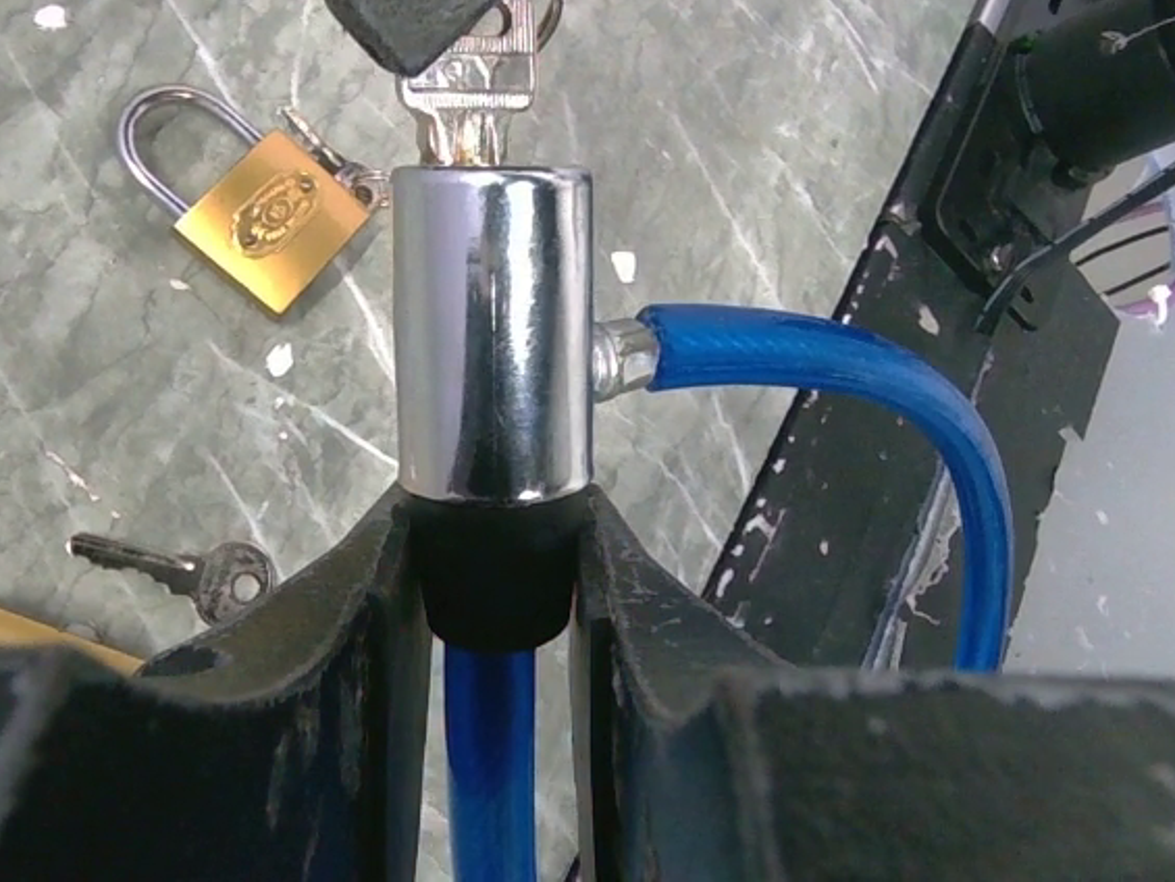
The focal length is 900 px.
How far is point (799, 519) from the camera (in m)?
0.28
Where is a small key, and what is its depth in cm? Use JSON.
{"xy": [221, 579], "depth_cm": 20.1}
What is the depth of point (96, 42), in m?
0.21
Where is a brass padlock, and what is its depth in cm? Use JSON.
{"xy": [271, 225], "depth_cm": 21.0}
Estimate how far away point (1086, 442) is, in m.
0.36
